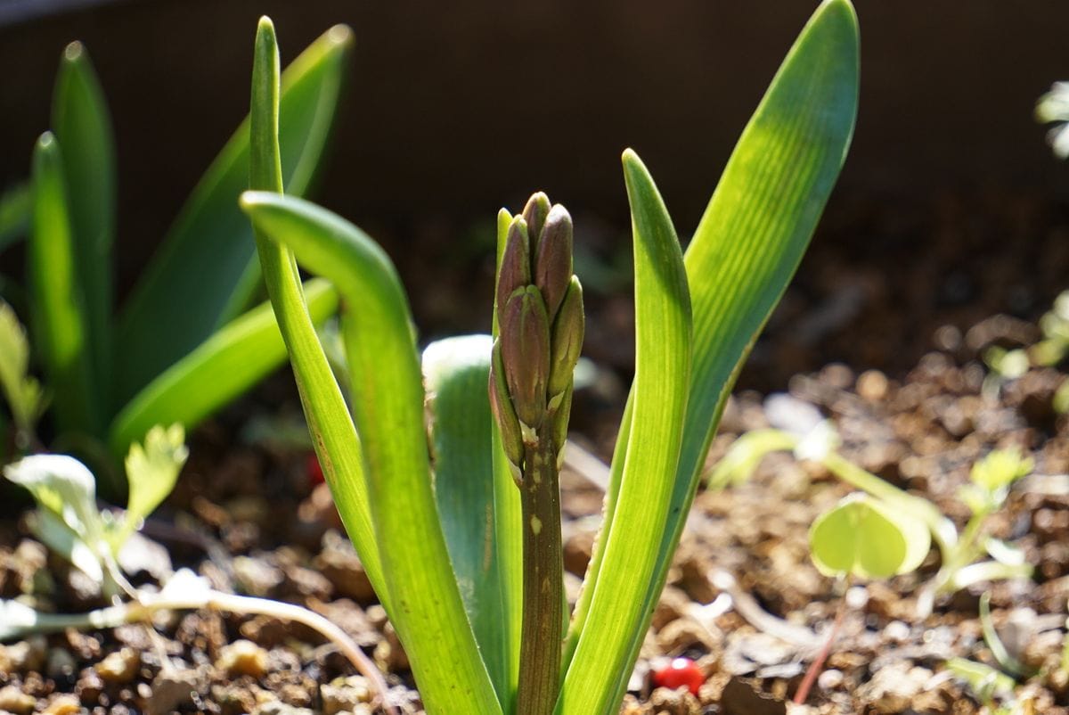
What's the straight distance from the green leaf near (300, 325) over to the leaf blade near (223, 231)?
~6 inches
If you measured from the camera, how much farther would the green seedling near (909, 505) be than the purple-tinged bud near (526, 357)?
~4 inches
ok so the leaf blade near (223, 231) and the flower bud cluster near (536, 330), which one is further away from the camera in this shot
the leaf blade
